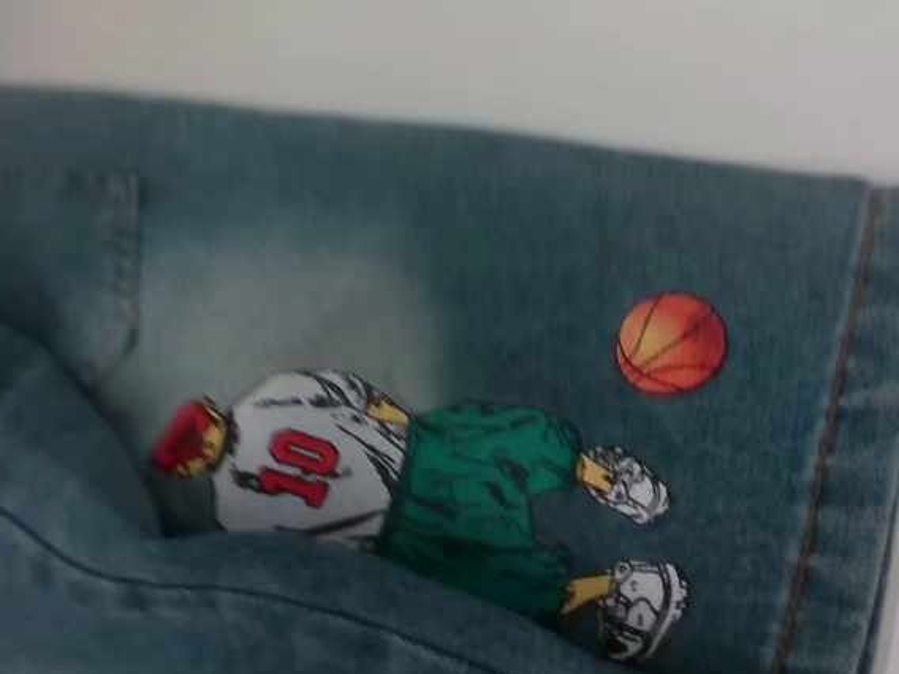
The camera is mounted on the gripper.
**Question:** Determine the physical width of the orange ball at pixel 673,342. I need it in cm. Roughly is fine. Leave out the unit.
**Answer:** 3

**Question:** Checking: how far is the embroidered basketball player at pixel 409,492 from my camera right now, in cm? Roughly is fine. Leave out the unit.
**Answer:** 27

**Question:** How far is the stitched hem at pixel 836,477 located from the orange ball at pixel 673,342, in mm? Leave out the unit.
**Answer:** 50

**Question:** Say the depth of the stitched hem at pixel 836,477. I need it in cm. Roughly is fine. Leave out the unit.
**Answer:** 22

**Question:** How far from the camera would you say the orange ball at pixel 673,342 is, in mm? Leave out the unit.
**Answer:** 245

